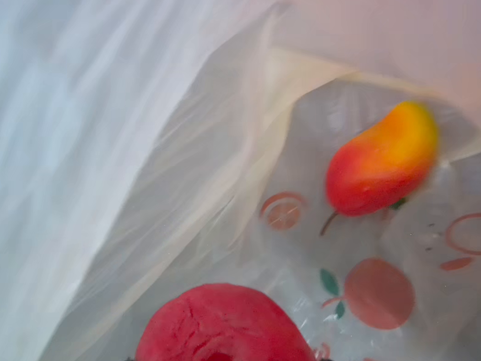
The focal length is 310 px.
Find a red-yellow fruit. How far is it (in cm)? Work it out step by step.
Location: (382, 160)
Opposite edges: (358, 135), (405, 197)
Apparent span = sqrt((405 - 358)**2 + (197 - 135)**2) = 78 px
Real span ~ 5.8 cm
Depth = focal length * real span / apparent span = 310 * 5.8 / 78 = 23.1 cm
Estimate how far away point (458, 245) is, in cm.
21.6
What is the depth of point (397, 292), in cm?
21.9
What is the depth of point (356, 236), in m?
0.246
